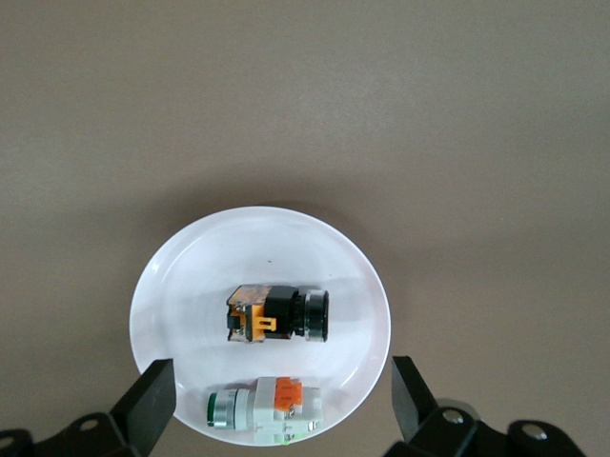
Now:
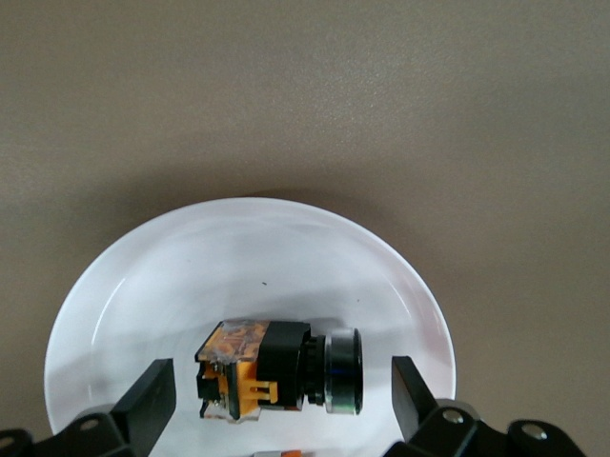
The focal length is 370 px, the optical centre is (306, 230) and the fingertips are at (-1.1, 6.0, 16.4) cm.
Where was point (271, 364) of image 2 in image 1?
[272, 308]
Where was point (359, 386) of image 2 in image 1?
[325, 324]
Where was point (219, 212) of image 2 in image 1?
[240, 215]
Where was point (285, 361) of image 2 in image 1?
[281, 307]
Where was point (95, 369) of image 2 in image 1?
[158, 315]
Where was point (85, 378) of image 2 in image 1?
[151, 321]
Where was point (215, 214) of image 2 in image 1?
[238, 216]
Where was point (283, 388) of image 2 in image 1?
[279, 323]
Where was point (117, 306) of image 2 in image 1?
[173, 274]
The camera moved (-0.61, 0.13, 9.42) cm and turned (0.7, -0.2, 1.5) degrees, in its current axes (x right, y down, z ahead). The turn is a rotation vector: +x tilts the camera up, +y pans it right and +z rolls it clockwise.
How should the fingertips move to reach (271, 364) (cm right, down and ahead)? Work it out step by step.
Same point in image 1: (272, 308)
Lens distortion: small
With the camera's turn undone = (272, 308) rotated by (-0.7, 0.2, -1.5) degrees = (275, 314)
Shift in y = 314 − 364 = -50 px
Pixels from centre = 314 − 230 = 84 px
Depth = (focal length × move down − pixels from centre × move ahead) ÷ shift = (370 × 0.13 − 84 × 9.42) ÷ (-50) = (48.1 − 791.28) ÷ (-50) = -743.18 ÷ (-50) = 14.9 cm
Right of the camera = (x − centre x) × depth ÷ focal length = (271 − 306) × 14.9 ÷ 370 = -1.4 cm
Down from the camera = (y − centre y) × depth ÷ focal length = (364 − 230) × 14.9 ÷ 370 = 5.4 cm
From the fingertips = (right, down, depth) − fingertips = (-1.4, 5.4, 14.9) − (-1.1, 6.0, 16.4) = (-0.3, -0.6, -1.5) cm
Is that point where the fingertips would close? yes
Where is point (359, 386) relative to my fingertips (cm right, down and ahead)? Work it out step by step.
Same point in image 1: (325, 324)
Lens distortion: small
With the camera's turn undone = (325, 324) rotated by (-0.7, 0.2, -1.5) degrees = (329, 328)
Shift in y = 328 − 386 = -58 px
Pixels from centre = 328 − 230 = 98 px
Depth = (focal length × move down − pixels from centre × move ahead) ÷ shift = (370 × 0.13 − 98 × 9.42) ÷ (-58) = (48.1 − 923.16) ÷ (-58) = -875.06 ÷ (-58) = 15.1 cm
Right of the camera = (x − centre x) × depth ÷ focal length = (359 − 306) × 15.1 ÷ 370 = 2.2 cm
Down from the camera = (y − centre y) × depth ÷ focal length = (386 − 230) × 15.1 ÷ 370 = 6.4 cm
From the fingertips = (right, down, depth) − fingertips = (2.2, 6.4, 15.1) − (-1.1, 6.0, 16.4) = (3.3, 0.4, -1.3) cm
Is that point where the fingertips would close? maybe
